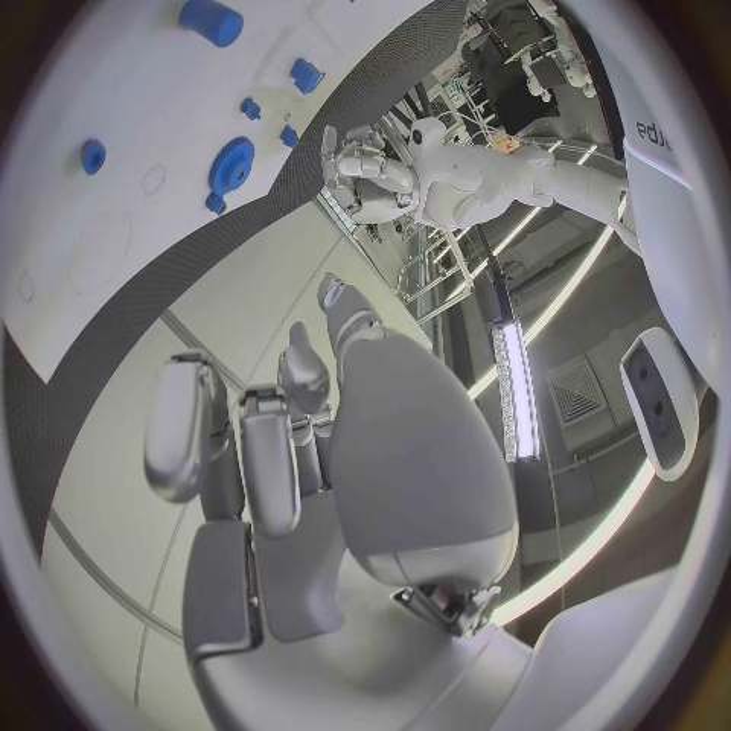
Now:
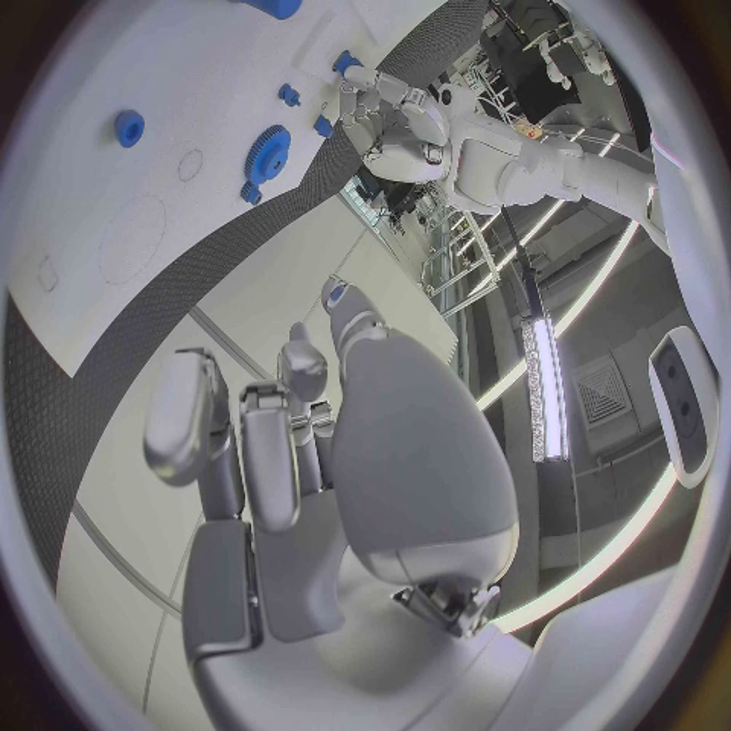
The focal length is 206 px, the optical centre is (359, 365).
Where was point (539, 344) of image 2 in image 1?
[510, 350]
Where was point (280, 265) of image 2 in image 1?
[255, 271]
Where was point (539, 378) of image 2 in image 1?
[510, 382]
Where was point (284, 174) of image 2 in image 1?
[248, 184]
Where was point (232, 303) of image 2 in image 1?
[205, 309]
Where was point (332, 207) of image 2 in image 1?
[308, 213]
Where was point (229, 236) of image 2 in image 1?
[196, 244]
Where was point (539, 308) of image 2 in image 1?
[510, 314]
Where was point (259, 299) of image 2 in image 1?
[233, 305]
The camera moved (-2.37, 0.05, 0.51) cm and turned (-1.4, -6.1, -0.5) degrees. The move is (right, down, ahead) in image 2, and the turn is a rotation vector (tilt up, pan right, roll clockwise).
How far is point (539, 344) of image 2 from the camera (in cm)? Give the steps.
Same point in image 1: (510, 350)
Lens distortion: too large to triangulate
Depth ≈ 52.5 cm
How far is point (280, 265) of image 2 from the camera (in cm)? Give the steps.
Same point in image 1: (255, 271)
Lens distortion: too large to triangulate
Depth ≈ 100.8 cm
